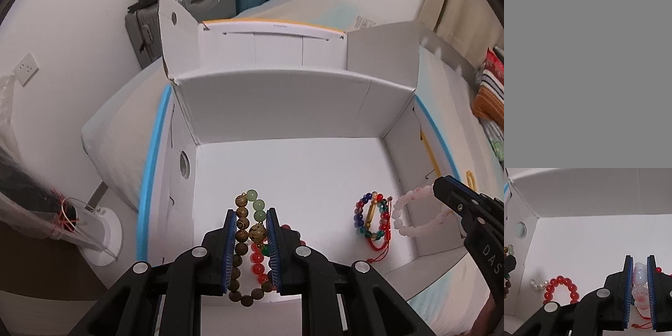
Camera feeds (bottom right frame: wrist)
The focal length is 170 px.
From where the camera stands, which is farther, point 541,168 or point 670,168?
point 541,168

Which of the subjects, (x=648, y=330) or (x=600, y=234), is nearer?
(x=648, y=330)

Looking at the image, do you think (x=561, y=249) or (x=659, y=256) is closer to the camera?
(x=659, y=256)

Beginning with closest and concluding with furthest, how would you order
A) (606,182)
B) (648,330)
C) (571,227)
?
(648,330), (606,182), (571,227)

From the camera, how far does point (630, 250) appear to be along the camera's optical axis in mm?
272

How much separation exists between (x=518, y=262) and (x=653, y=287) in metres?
0.295

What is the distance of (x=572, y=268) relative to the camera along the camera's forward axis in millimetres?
295

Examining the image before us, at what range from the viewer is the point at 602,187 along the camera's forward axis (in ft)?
0.825

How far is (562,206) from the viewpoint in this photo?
1.047 feet

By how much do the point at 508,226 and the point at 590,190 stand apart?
169 millimetres

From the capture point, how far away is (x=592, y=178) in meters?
0.238

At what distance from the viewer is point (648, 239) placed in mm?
268

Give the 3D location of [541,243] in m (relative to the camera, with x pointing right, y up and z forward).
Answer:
(-0.097, 0.013, 0.341)

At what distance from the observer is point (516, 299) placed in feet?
1.002

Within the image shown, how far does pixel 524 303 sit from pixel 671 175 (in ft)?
1.104

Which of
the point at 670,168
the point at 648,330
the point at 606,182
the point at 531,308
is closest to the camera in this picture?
the point at 670,168

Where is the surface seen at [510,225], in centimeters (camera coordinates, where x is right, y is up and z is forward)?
(-15.1, 4.2, 29.6)

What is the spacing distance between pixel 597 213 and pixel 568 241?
0.076 meters

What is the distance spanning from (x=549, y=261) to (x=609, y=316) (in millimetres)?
260

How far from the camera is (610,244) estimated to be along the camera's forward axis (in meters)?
0.288

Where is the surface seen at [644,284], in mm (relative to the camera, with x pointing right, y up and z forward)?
(41, -26, 123)

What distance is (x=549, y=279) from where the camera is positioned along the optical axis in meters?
0.302

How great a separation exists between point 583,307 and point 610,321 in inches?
0.51
